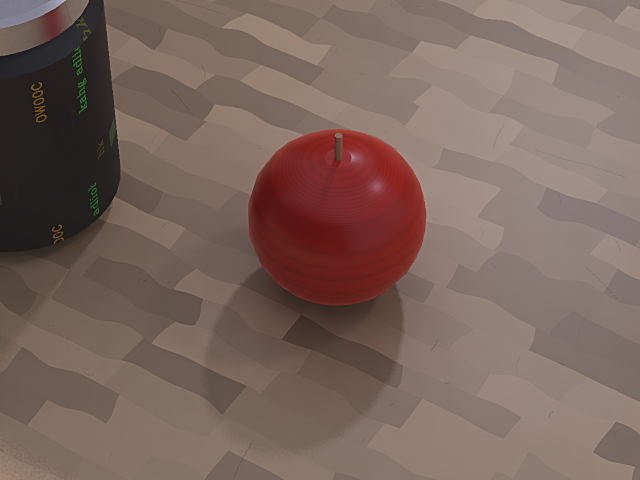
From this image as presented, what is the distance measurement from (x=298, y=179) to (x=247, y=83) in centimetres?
12.1

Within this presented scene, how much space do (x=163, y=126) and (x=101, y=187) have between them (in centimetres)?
5.7

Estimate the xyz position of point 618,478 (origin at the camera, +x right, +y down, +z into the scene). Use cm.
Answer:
(9.5, 7.6, 56.8)

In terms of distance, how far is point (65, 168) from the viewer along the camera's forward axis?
1.989 feet

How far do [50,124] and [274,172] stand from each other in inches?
2.98

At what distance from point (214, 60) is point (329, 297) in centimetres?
15.0

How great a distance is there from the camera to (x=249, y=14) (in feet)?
2.38

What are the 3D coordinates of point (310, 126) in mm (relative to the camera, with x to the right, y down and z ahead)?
(-4, -43, 679)

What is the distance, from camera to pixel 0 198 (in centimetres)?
60.5

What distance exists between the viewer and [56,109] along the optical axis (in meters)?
0.59

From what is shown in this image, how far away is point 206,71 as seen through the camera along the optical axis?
2.297ft

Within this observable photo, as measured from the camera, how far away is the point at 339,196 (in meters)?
0.58

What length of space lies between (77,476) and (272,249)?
0.10 m

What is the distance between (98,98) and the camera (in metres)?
0.60

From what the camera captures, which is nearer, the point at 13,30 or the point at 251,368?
the point at 13,30

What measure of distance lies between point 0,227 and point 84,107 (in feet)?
0.18

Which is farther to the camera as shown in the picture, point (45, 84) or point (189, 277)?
point (189, 277)

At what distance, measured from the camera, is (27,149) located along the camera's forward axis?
0.59 m

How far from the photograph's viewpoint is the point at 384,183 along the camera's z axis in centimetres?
58.4

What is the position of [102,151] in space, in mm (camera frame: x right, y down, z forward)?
(-76, -31, 620)
